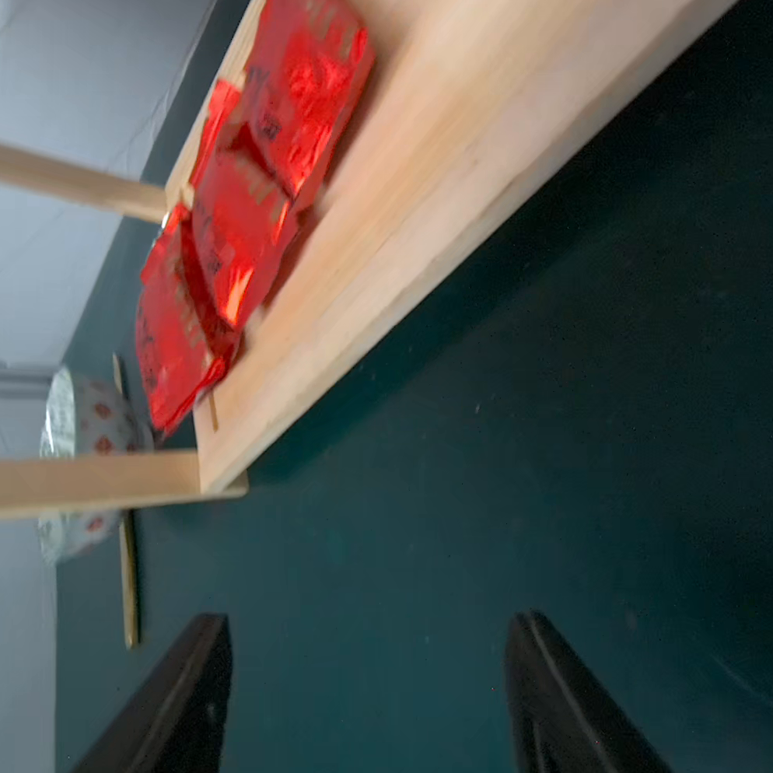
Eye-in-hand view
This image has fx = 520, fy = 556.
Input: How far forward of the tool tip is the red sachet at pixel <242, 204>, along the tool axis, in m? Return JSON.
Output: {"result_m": 0.139}
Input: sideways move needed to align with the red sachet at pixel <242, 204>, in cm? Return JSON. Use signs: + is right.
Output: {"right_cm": -4.4}
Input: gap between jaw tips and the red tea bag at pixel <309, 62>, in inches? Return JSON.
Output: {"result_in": 6.1}
